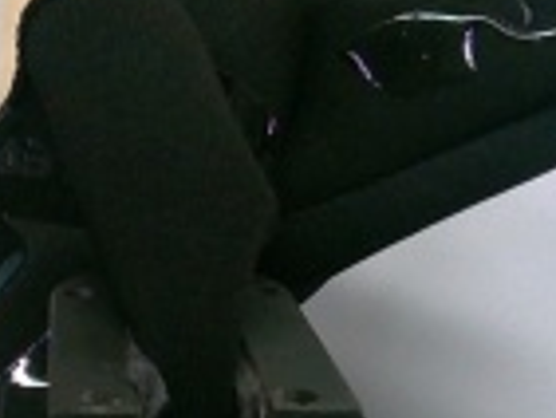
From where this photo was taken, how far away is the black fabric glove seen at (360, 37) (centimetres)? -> 11.1 centimetres
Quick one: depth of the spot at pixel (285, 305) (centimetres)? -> 9.8 centimetres
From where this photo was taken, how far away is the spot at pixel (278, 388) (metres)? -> 0.079 metres
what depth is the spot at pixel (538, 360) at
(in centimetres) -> 19.6 centimetres
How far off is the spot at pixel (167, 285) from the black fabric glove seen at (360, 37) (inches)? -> 1.7 inches
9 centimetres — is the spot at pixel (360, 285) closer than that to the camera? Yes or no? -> no
